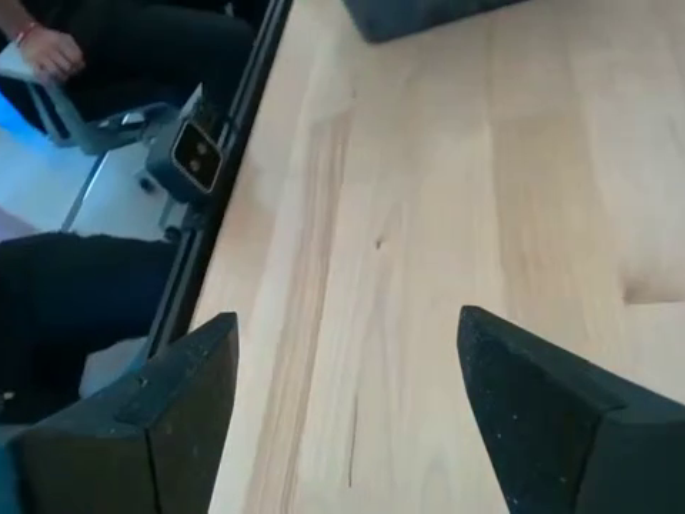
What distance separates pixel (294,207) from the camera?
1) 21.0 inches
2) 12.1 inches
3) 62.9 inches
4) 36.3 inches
2) 12.1 inches
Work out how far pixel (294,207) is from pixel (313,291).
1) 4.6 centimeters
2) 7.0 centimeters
2) 7.0 centimeters
